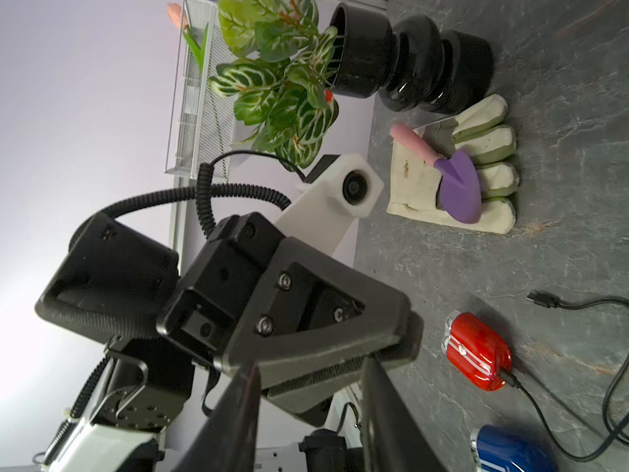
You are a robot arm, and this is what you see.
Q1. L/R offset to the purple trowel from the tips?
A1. right: 17.8cm

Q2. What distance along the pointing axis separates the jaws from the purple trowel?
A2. 28.4cm

